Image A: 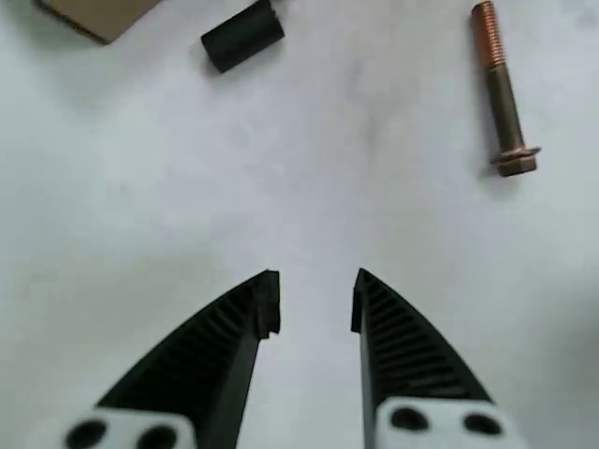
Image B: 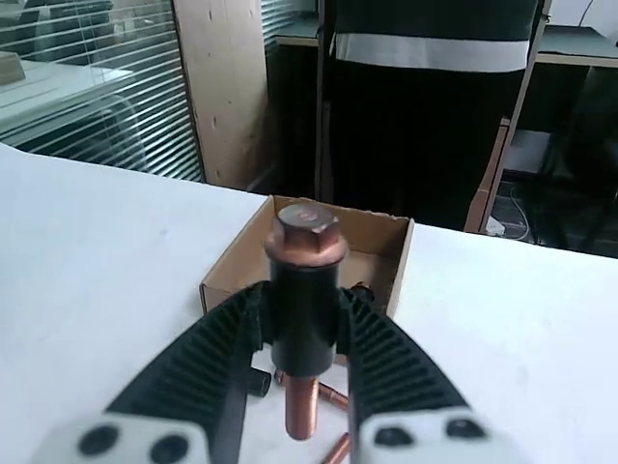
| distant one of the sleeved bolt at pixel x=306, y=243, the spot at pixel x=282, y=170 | the spot at pixel x=282, y=170 |
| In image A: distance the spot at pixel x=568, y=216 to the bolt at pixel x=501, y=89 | 7 cm |
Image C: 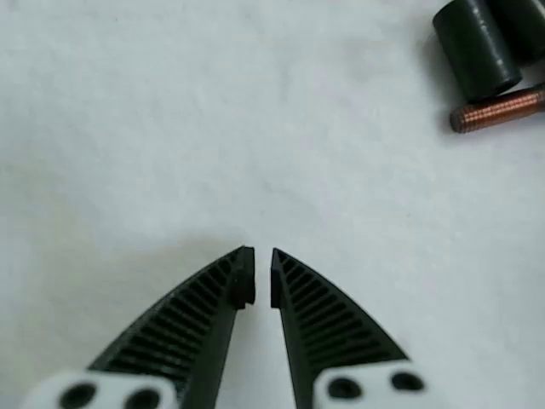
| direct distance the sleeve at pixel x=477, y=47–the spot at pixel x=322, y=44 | 5 cm |
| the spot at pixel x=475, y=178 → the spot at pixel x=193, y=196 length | 10 cm |
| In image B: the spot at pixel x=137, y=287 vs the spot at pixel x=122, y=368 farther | the spot at pixel x=137, y=287 |
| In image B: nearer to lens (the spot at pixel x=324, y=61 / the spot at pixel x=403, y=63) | the spot at pixel x=403, y=63 |
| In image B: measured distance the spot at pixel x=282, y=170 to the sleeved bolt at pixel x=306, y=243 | 164 cm |
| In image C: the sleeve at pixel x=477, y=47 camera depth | 13 cm |
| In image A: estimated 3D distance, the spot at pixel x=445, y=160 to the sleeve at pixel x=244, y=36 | 11 cm |
